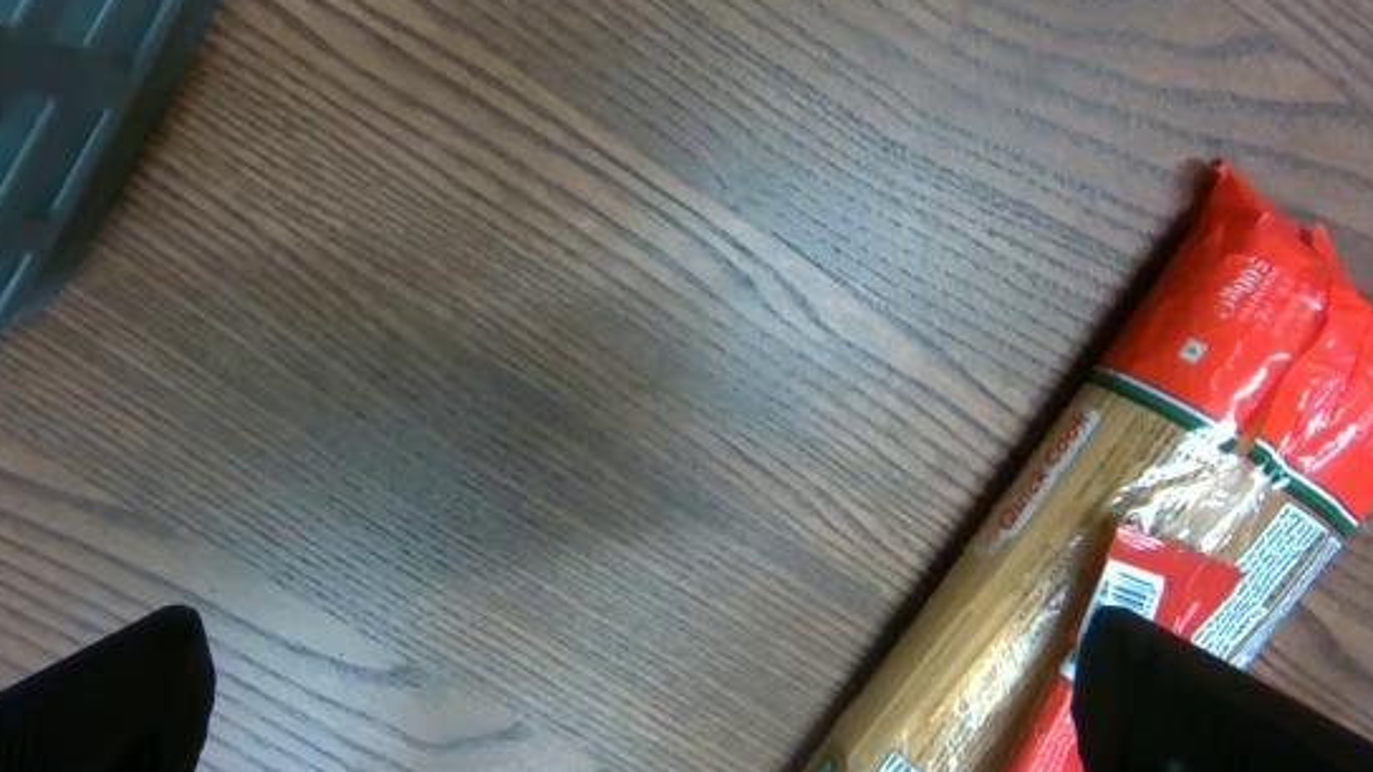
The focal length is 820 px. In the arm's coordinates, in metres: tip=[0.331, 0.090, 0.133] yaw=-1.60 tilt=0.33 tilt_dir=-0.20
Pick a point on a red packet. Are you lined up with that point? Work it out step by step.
Red packet: at (1164, 579)
Going straight down, the gripper lands at: (600, 414)
Offset right in the picture ≈ 0.143 m
Offset up in the picture ≈ -0.035 m
Picture right, in the arm's axes = (cos(yaw), sin(yaw)) = (cos(-1.60), sin(-1.60)) = (-0.029, -1.000)
Picture up, in the arm's axes = (-sin(yaw), cos(yaw)) = (1.000, -0.029)
Move = offset right × picture right + offset up × picture up = 0.143 × (-0.029, -1.000) + (-0.035) × (1.000, -0.029) = (-0.039, -0.142) m
New position = tip + move = (0.331, 0.090) + (-0.039, -0.142) = (0.292, -0.052) m
Distance to move = √((-0.039)² + (-0.142)²) = 0.147 m
Lined up (within 0.02 m)? 0.147 ≥ 0.02, so no
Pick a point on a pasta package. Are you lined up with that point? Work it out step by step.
Pasta package: at (1248, 412)
Going straight down, the gripper lands at: (600, 414)
Offset right in the picture ≈ 0.166 m
Offset up in the picture ≈ 0.007 m
Picture right, in the arm's axes = (cos(yaw), sin(yaw)) = (cos(-1.60), sin(-1.60)) = (-0.029, -1.000)
Picture up, in the arm's axes = (-sin(yaw), cos(yaw)) = (1.000, -0.029)
Move = offset right × picture right + offset up × picture up = 0.166 × (-0.029, -1.000) + 0.007 × (1.000, -0.029) = (0.002, -0.166) m
New position = tip + move = (0.331, 0.090) + (0.002, -0.166) = (0.333, -0.076) m
Distance to move = √(0.002² + (-0.166)²) = 0.166 m
Lined up (within 0.02 m)? 0.166 ≥ 0.02, so no
